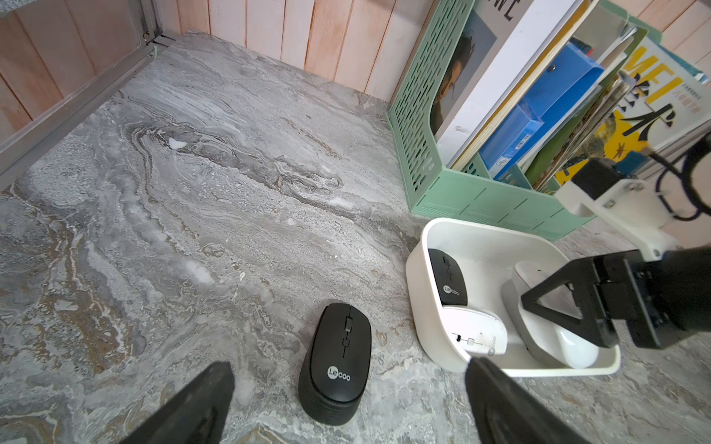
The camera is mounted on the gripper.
how much distance between gripper fingers and the black mouse at (337, 361)
Measure in m.
=> around 0.132m
